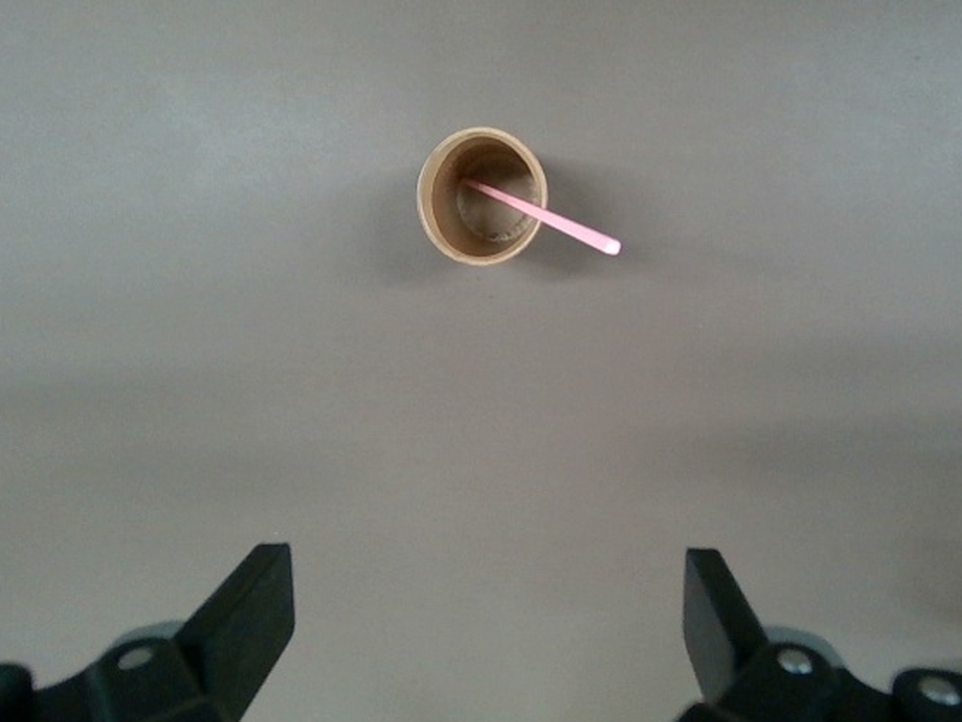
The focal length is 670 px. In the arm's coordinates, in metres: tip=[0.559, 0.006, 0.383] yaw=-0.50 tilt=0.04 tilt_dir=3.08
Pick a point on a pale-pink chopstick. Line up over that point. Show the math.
Pale-pink chopstick: at (605, 243)
Spot straight below the gripper: (539, 329)
Gap right in the picture ≈ 0.042 m
Gap up in the picture ≈ 0.074 m
Picture right, in the arm's axes = (cos(yaw), sin(yaw)) = (cos(-0.50), sin(-0.50)) = (0.878, -0.479)
Picture up, in the arm's axes = (-sin(yaw), cos(yaw)) = (0.479, 0.878)
Move = gap right × picture right + gap up × picture up = 0.042 × (0.878, -0.479) + 0.074 × (0.479, 0.878) = (0.072, 0.045) m
Target = tip + move = (0.559, 0.006) + (0.072, 0.045) = (0.631, 0.051) m
Length of the move = √(0.072² + 0.045²) = 0.085 m
Lined up before moving (within 0.02 m)? 0.085 ≥ 0.02, so no
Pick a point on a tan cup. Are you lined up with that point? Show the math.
Tan cup: at (474, 217)
Spot straight below the gripper: (539, 329)
Gap right in the picture ≈ -0.050 m
Gap up in the picture ≈ 0.091 m
Picture right, in the arm's axes = (cos(yaw), sin(yaw)) = (cos(-0.50), sin(-0.50)) = (0.878, -0.479)
Picture up, in the arm's axes = (-sin(yaw), cos(yaw)) = (0.479, 0.878)
Move = gap right × picture right + gap up × picture up = -0.050 × (0.878, -0.479) + 0.091 × (0.479, 0.878) = (0.000, 0.104) m
Target = tip + move = (0.559, 0.006) + (0.000, 0.104) = (0.559, 0.110) m
Length of the move = √(0.000² + 0.104²) = 0.104 m
Lined up (within 0.02 m)? 0.104 ≥ 0.02, so no
